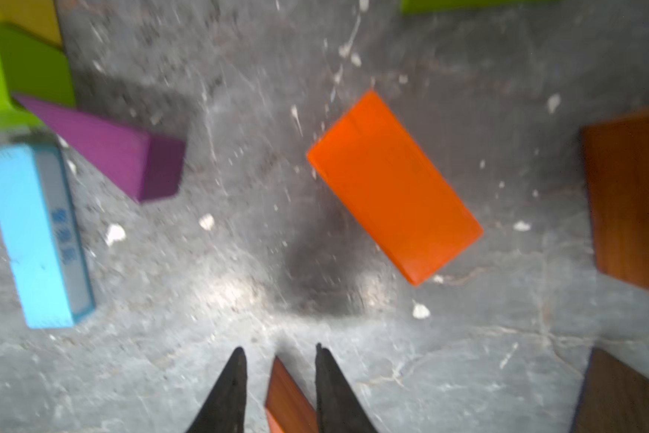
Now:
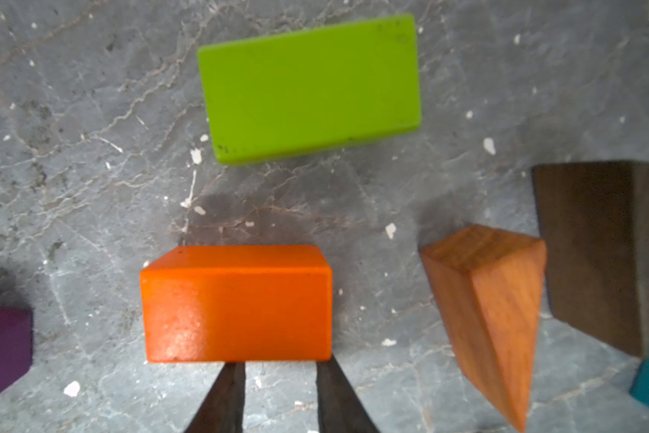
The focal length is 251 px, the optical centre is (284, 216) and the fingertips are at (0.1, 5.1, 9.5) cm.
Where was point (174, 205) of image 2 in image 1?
[333, 53]
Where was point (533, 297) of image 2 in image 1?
out of view
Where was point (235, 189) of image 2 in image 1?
[396, 40]
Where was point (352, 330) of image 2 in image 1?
[486, 206]
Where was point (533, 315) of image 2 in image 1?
out of view
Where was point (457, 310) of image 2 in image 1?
[630, 183]
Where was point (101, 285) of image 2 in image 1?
[249, 126]
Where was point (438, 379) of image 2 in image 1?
[568, 275]
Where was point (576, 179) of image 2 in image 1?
out of view
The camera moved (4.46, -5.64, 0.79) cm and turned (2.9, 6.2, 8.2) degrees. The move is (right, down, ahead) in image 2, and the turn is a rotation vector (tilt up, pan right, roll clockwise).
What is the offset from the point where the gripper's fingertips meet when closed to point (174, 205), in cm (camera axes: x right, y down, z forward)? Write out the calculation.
In image 1: (333, 53)
Lens distortion: small
Corrected for the turn = (333, 53) rotated by (-2.9, -6.2, -8.2) degrees = (283, 69)
Disparity in y = 69 - 205 = -136 px
Pixels from centre = 69 - 216 = -147 px
Depth = (focal length * move down - pixels from centre * move ahead) / disparity = (251 * (-5.64) - (-147) * 0.79) / (-136) = (-1415.64 - (-116.13)) / (-136) = -1299.51 / (-136) = 9.6 cm
Right of the camera = (x - centre x) * depth / focal length = (174 - 284) * 9.6 / 251 = -4.2 cm
Down from the camera = (y - centre y) * depth / focal length = (205 - 216) * 9.6 / 251 = -0.4 cm
Offset = (right, down, depth) - fingertips = (-4.2, -0.4, 9.6) - (0.1, 5.1, 9.5) = (-4.3, -5.5, 0.1) cm
Between the fingers? no
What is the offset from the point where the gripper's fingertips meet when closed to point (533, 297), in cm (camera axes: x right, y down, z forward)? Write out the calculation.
In image 1: out of view, so can't triangulate
Depth ~ 8.0 cm
Right of the camera ~ 8.0 cm
Down from the camera ~ 2.4 cm
Offset = (right, down, depth) - fingertips = (8.0, 2.4, 8.0) - (0.1, 5.1, 9.5) = (7.9, -2.7, -1.5) cm
Between the fingers? no
